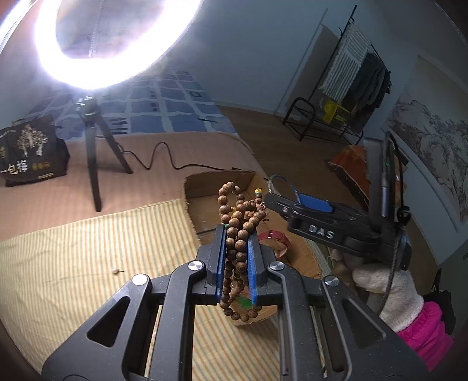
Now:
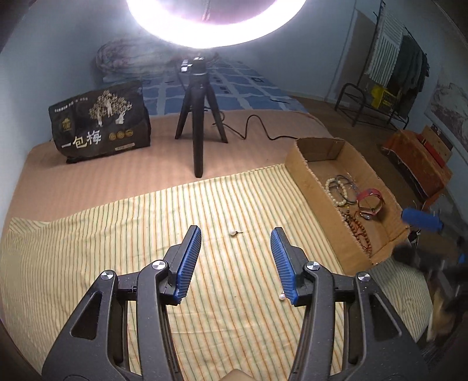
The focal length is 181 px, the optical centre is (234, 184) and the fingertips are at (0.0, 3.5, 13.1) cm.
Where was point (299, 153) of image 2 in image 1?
[182, 193]
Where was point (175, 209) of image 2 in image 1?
[74, 244]
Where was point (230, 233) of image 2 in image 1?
[113, 271]
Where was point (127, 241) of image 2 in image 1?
[43, 268]
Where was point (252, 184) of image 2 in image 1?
[141, 222]
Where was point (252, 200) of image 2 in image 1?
[137, 239]
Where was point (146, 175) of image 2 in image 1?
[58, 206]
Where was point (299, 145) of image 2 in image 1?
[187, 182]
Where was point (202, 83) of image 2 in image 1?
[93, 122]
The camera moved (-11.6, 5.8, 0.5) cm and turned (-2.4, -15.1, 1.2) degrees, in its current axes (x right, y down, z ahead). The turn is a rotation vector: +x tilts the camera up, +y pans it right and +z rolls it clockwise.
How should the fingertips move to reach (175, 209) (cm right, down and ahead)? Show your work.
Match in image 1: (74, 244)
Lens distortion: too large to triangulate
Depth ~ 26.5 cm
Right of the camera ~ -9.0 cm
Down from the camera ~ 3.8 cm
From the fingertips = (right, down, depth) - fingertips = (-9.0, 3.8, 26.5) - (0.0, 3.5, 13.1) = (-9.0, 0.3, 13.4) cm
Is that point where the fingertips would close? no
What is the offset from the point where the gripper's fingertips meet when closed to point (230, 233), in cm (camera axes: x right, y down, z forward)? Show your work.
Match in image 1: (113, 271)
Lens distortion: too large to triangulate
Depth ~ 25.0 cm
Right of the camera = (x - centre x) * depth / focal length = (230 - 234) * 25.0 / 181 = -0.6 cm
Down from the camera = (y - centre y) * depth / focal length = (233 - 184) * 25.0 / 181 = 6.8 cm
From the fingertips = (right, down, depth) - fingertips = (-0.6, 6.8, 25.0) - (0.0, 3.5, 13.1) = (-0.6, 3.3, 11.9) cm
Is that point where the fingertips would close? no
